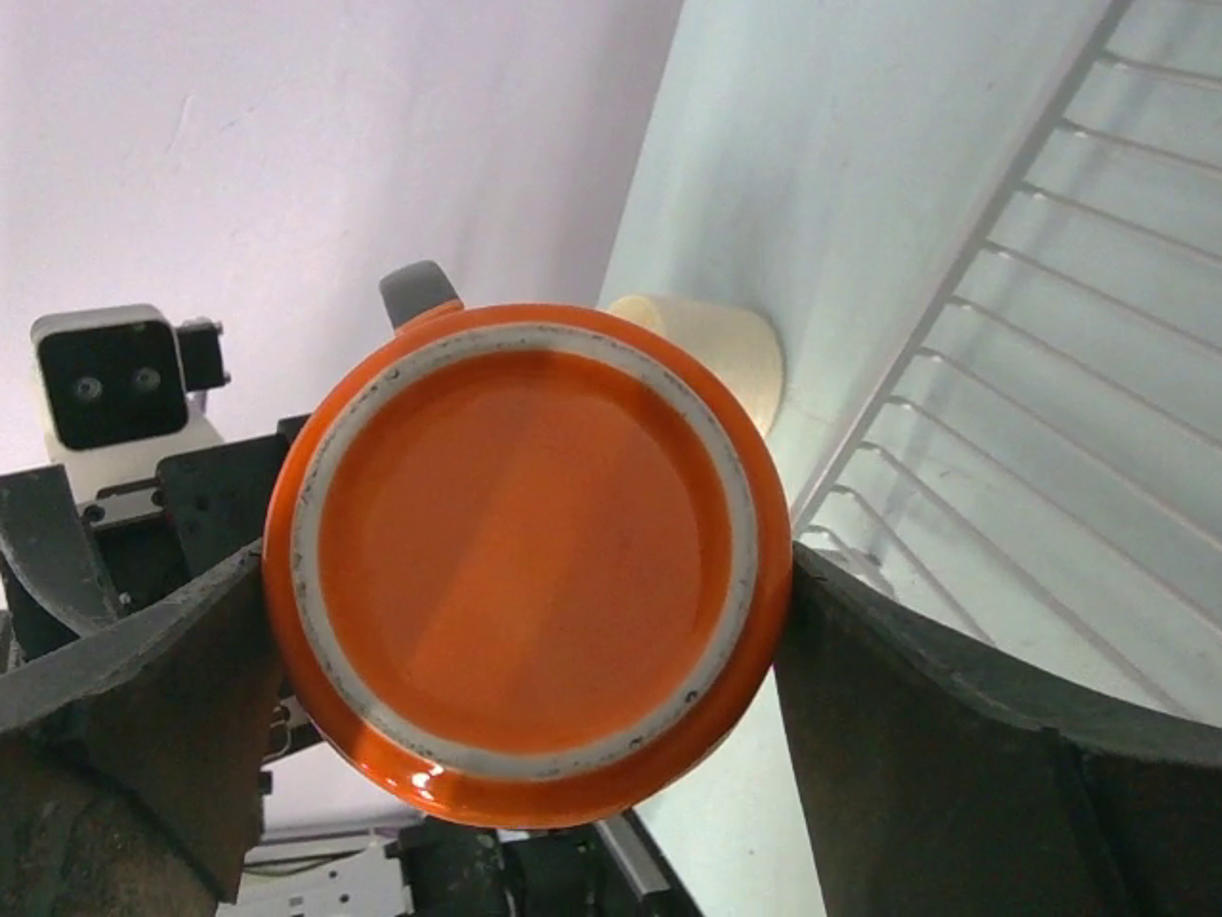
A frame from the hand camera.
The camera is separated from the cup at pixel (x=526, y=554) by 123 millimetres.
